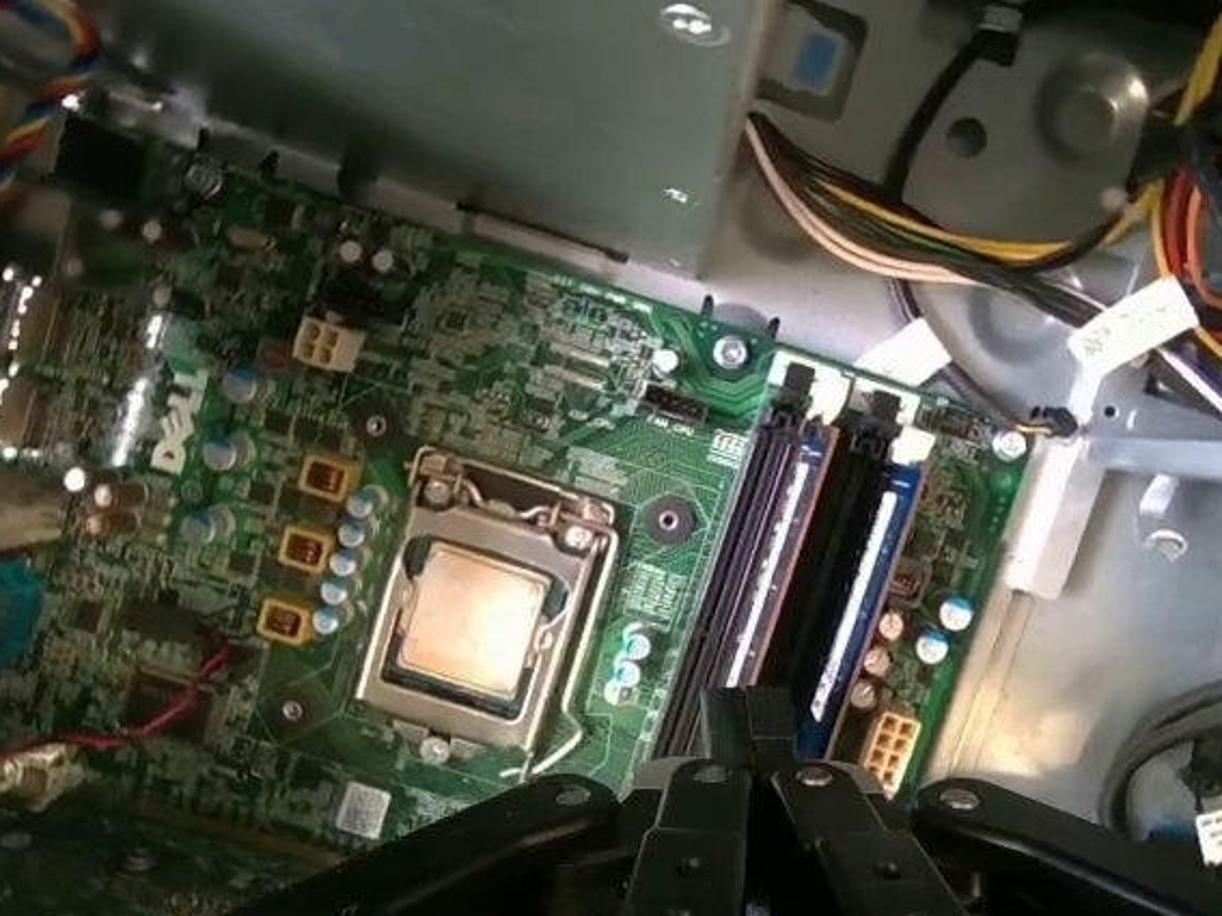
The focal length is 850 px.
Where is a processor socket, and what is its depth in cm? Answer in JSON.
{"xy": [507, 554], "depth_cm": 20.5}
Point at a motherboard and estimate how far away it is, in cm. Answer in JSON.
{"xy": [429, 516], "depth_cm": 20.5}
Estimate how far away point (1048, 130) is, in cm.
21.3
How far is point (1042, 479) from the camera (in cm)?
21.6
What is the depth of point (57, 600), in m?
0.21
